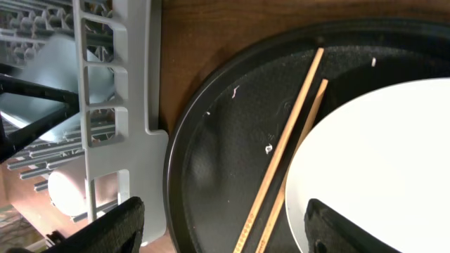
Question: Is the pointing axis of your fingers within 40 millimetres of the wooden chopsticks located at column 279, row 153? Write 1 for yes and 0 for no.
Answer: 0

Question: How far must I push the gripper forward so the fingertips line up with the wooden chopsticks located at column 279, row 153?
Answer: 112 millimetres

